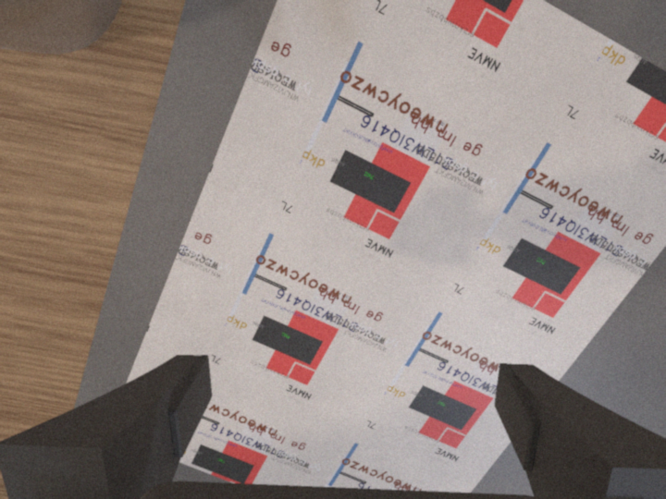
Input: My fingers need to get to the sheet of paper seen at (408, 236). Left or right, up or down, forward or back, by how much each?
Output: right: 3 cm, then up: 1 cm, then forward: 11 cm
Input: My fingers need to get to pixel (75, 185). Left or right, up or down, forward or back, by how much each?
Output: left: 13 cm, then up: 3 cm, then forward: 10 cm
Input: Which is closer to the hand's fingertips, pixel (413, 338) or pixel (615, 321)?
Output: pixel (413, 338)
